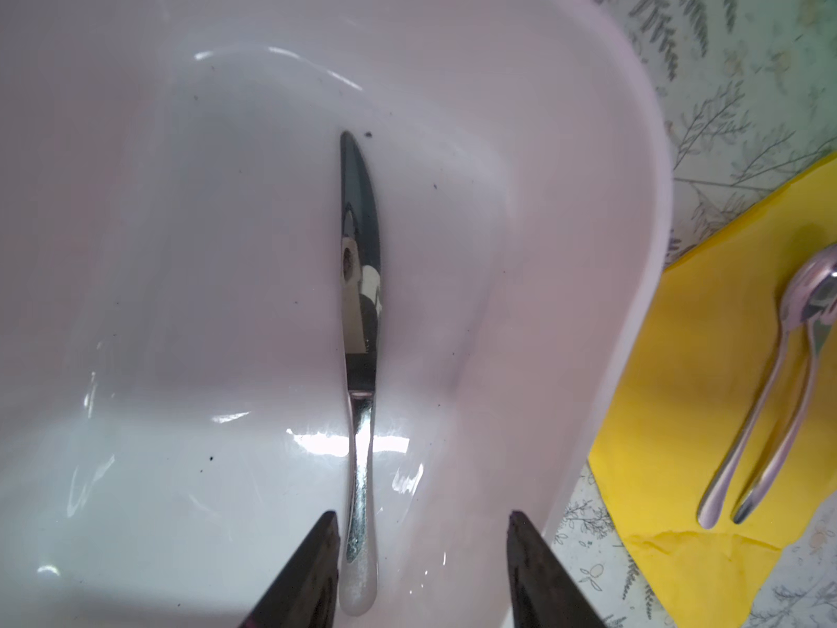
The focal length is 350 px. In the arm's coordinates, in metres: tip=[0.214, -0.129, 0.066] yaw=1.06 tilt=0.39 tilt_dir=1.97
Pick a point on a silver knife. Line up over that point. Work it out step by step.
Silver knife: at (361, 304)
Going straight down, the gripper lands at: (387, 428)
Error right in the image ≈ -0.010 m
Error up in the image ≈ 0.052 m
Image right, in the arm's axes = (cos(yaw), sin(yaw)) = (cos(1.06), sin(1.06)) = (0.489, 0.872)
Image up, in the arm's axes = (-sin(yaw), cos(yaw)) = (-0.872, 0.489)
Move = error right * image right + error up * image up = -0.010 * (0.489, 0.872) + 0.052 * (-0.872, 0.489) = (-0.050, 0.017) m
New position = tip + move = (0.214, -0.129) + (-0.050, 0.017) = (0.164, -0.112) m
Distance to move = sqrt((-0.050)^2 + 0.017^2) = 0.053 m
Lined up already (within 0.02 m)? 0.053 >= 0.02, so no
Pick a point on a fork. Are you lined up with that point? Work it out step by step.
Fork: at (792, 429)
Going straight down, the gripper lands at: (387, 428)
Error right in the image ≈ 0.238 m
Error up in the image ≈ -0.024 m
Image right, in the arm's axes = (cos(yaw), sin(yaw)) = (cos(1.06), sin(1.06)) = (0.489, 0.872)
Image up, in the arm's axes = (-sin(yaw), cos(yaw)) = (-0.872, 0.489)
Move = error right * image right + error up * image up = 0.238 * (0.489, 0.872) + (-0.024) * (-0.872, 0.489) = (0.137, 0.196) m
New position = tip + move = (0.214, -0.129) + (0.137, 0.196) = (0.351, 0.067) m
Distance to move = sqrt(0.137^2 + 0.196^2) = 0.239 m
Lined up (within 0.02 m)? 0.239 >= 0.02, so no
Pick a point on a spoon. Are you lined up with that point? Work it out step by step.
Spoon: at (812, 288)
Going straight down, the gripper lands at: (387, 428)
Error right in the image ≈ 0.223 m
Error up in the image ≈ 0.055 m
Image right, in the arm's axes = (cos(yaw), sin(yaw)) = (cos(1.06), sin(1.06)) = (0.489, 0.872)
Image up, in the arm's axes = (-sin(yaw), cos(yaw)) = (-0.872, 0.489)
Move = error right * image right + error up * image up = 0.223 * (0.489, 0.872) + 0.055 * (-0.872, 0.489) = (0.061, 0.221) m
New position = tip + move = (0.214, -0.129) + (0.061, 0.221) = (0.275, 0.092) m
Distance to move = sqrt(0.061^2 + 0.221^2) = 0.229 m
Lined up (within 0.02 m)? 0.229 >= 0.02, so no
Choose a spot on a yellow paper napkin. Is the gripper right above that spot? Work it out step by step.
Yellow paper napkin: at (699, 381)
Going straight down, the gripper lands at: (387, 428)
Error right in the image ≈ 0.171 m
Error up in the image ≈ 0.008 m
Image right, in the arm's axes = (cos(yaw), sin(yaw)) = (cos(1.06), sin(1.06)) = (0.489, 0.872)
Image up, in the arm's axes = (-sin(yaw), cos(yaw)) = (-0.872, 0.489)
Move = error right * image right + error up * image up = 0.171 * (0.489, 0.872) + 0.008 * (-0.872, 0.489) = (0.077, 0.153) m
New position = tip + move = (0.214, -0.129) + (0.077, 0.153) = (0.291, 0.024) m
Distance to move = sqrt(0.077^2 + 0.153^2) = 0.171 m
Lined up (within 0.02 m)? 0.171 >= 0.02, so no
